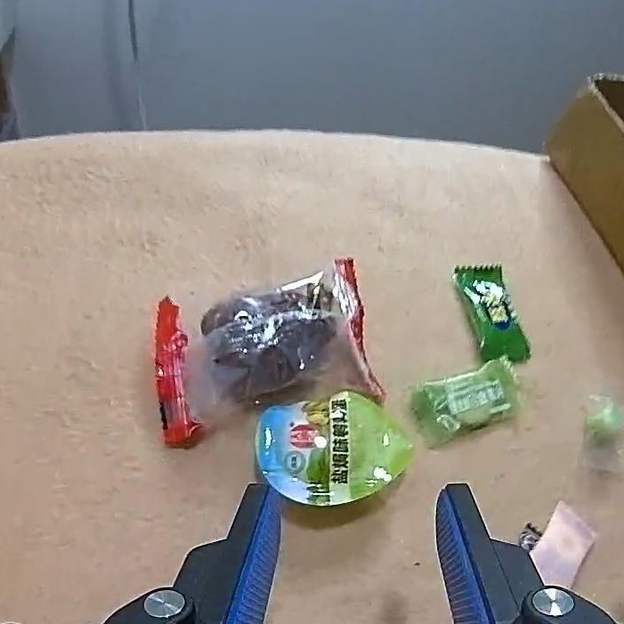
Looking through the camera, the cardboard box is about 10.3 inches away.
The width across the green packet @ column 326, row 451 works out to 1.4 inches.
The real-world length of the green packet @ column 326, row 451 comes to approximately 2.0 inches.
